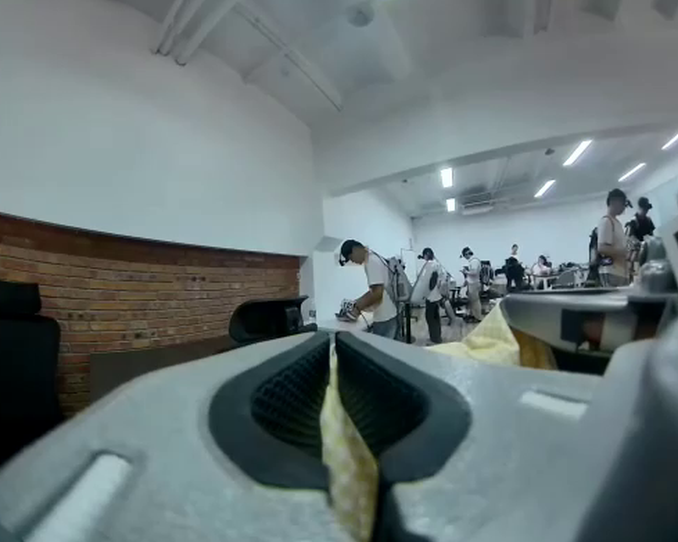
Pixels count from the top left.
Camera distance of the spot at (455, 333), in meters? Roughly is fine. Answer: 3.3 meters
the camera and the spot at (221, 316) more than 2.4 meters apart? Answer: Nope
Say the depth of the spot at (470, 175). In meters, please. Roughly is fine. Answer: 4.0 meters
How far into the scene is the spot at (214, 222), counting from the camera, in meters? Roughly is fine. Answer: 1.3 meters
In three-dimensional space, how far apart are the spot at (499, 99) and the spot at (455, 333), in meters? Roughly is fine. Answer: 3.4 meters
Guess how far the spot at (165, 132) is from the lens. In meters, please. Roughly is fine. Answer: 0.9 meters
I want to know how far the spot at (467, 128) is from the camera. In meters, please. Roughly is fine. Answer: 1.5 meters
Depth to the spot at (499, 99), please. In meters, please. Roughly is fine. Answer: 1.2 meters
